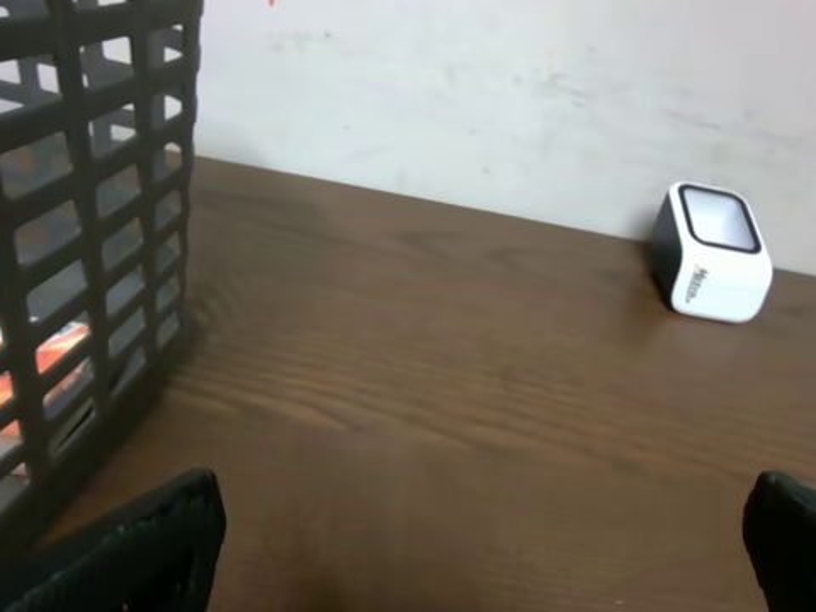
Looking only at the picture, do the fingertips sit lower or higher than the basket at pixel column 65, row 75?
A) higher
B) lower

B

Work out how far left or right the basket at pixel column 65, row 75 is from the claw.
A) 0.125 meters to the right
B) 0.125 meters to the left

B

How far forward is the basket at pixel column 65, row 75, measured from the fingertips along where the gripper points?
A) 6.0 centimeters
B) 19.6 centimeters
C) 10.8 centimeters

C

